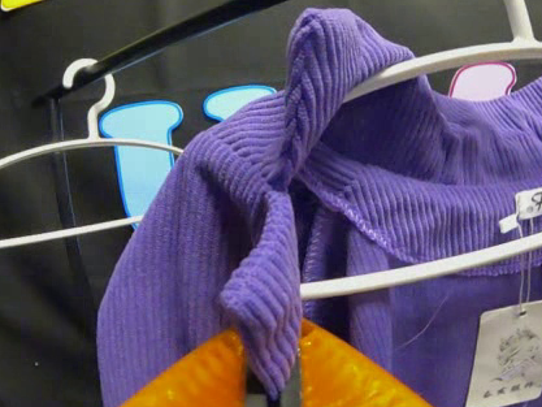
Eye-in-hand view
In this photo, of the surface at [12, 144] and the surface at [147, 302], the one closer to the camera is the surface at [147, 302].
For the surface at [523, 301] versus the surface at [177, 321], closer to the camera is the surface at [177, 321].
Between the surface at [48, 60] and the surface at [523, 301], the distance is 85.6 cm.
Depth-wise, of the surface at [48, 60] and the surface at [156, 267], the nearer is the surface at [156, 267].
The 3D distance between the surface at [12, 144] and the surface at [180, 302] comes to 78.3 cm.
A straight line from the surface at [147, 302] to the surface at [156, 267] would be 1.5 cm long.
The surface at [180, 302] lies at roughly 13.7 cm from the camera.
